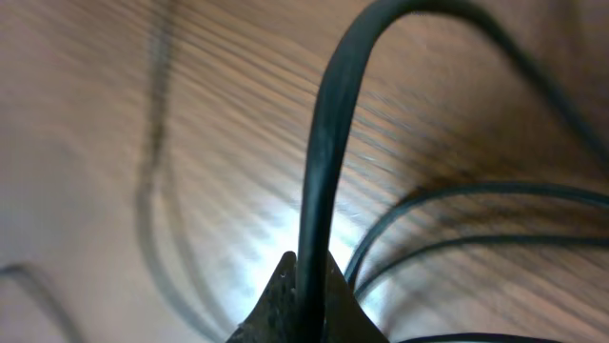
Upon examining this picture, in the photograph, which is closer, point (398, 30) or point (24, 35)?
point (398, 30)

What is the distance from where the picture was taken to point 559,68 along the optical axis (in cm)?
10.6

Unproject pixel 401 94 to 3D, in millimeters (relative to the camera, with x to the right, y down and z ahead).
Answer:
(41, -31, 128)

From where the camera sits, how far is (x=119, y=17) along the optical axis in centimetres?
18.9

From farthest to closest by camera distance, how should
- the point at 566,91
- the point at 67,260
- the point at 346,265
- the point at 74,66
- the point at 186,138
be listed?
the point at 67,260 → the point at 74,66 → the point at 186,138 → the point at 346,265 → the point at 566,91

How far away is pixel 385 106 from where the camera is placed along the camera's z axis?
0.131m

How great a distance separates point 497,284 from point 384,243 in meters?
0.045

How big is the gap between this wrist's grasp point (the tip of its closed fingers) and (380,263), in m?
0.058

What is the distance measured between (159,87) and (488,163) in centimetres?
17.5

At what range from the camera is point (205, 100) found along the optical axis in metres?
0.169

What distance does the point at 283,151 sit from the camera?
15.3cm

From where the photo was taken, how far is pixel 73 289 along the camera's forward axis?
24.1 centimetres

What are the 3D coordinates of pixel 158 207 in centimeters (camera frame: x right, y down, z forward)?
(-9.0, 2.3, 19.3)

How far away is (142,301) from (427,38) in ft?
0.755

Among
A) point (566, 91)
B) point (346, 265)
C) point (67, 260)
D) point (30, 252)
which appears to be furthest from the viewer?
point (30, 252)

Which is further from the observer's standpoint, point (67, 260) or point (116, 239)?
point (67, 260)

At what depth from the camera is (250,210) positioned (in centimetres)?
16.5

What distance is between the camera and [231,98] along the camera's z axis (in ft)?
0.532

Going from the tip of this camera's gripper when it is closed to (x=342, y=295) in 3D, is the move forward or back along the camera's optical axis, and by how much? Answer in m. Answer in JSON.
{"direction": "back", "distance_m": 0.027}

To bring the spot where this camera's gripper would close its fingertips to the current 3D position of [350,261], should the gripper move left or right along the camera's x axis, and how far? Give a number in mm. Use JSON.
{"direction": "right", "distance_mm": 23}

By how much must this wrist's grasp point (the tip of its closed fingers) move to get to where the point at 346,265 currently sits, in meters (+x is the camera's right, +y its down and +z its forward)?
(0.022, 0.010, 0.051)

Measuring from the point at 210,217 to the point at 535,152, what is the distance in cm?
15.5

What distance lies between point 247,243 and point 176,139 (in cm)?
7.4

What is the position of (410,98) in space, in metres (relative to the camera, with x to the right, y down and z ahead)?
(0.045, -0.029, 0.127)

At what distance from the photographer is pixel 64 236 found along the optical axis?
23.9 cm

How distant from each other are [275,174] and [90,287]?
0.609 ft
